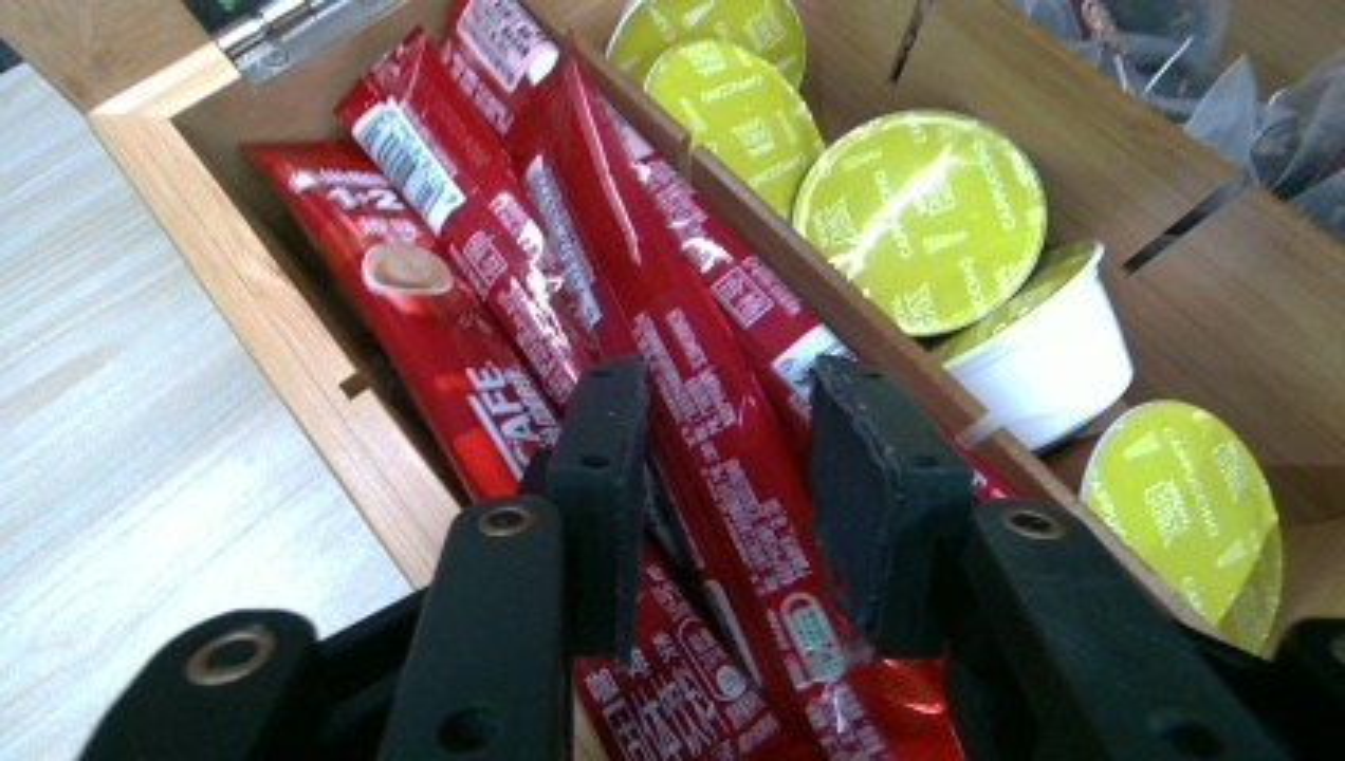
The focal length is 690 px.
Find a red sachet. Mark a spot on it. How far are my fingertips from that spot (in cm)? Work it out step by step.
Where the fingertips would meet: pixel (731, 426), depth ≈ 11.4 cm
Red sachet: pixel (477, 397), depth ≈ 11.1 cm
Forward = object depth − fingertip depth = 11.1 − 11.4 = -0.3 cm
Right of the fingertips ≈ -4.1 cm
Down from the fingertips ≈ -0.5 cm
Distance = √(forward² + right² + down²) = √((-0.3)² + (-4.1)² + (-0.5)²) = 4.1 cm
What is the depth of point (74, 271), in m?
0.201
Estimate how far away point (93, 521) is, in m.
0.175
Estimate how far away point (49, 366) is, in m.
0.190
